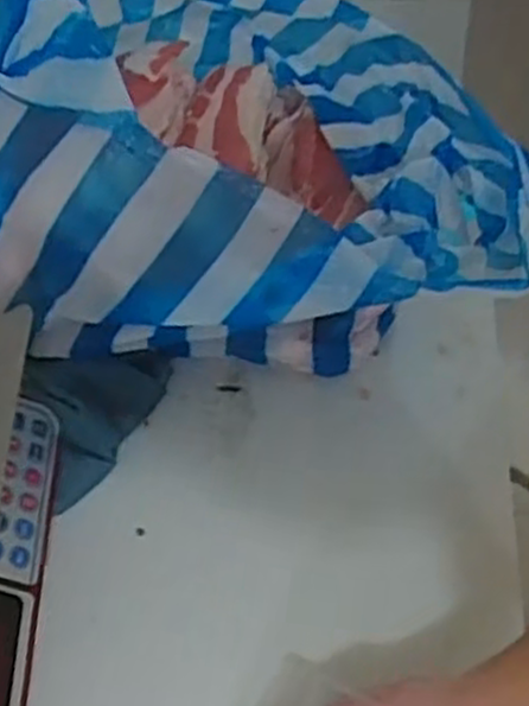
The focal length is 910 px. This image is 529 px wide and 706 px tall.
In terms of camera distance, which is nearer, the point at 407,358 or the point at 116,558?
the point at 116,558

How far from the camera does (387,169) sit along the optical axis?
0.665 m

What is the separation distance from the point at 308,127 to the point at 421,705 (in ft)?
1.326

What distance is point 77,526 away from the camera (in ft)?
2.075

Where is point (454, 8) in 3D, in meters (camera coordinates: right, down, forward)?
(0.239, -0.431, 1.128)

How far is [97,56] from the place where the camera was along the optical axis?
53.4cm

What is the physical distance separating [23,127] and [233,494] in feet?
0.964

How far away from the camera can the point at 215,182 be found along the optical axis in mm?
551

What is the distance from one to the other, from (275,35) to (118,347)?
0.289 meters

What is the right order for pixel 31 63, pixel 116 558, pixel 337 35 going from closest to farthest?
pixel 31 63 → pixel 116 558 → pixel 337 35

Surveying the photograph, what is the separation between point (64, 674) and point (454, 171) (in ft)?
1.439

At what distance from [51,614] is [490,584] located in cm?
28.7

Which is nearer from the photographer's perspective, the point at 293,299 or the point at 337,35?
the point at 293,299

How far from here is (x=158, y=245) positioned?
1.894ft

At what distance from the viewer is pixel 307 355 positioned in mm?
664

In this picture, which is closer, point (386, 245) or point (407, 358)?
point (386, 245)

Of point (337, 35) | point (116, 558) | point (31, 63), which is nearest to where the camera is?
point (31, 63)

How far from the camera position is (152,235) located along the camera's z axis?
1.882 ft

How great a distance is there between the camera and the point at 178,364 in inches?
27.89

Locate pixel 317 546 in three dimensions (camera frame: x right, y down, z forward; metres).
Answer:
(0.036, 0.133, 0.646)

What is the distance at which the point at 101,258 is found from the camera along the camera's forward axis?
594 mm

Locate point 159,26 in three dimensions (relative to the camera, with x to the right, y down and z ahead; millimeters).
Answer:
(-86, -267, 726)

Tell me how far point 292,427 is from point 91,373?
15.6 cm
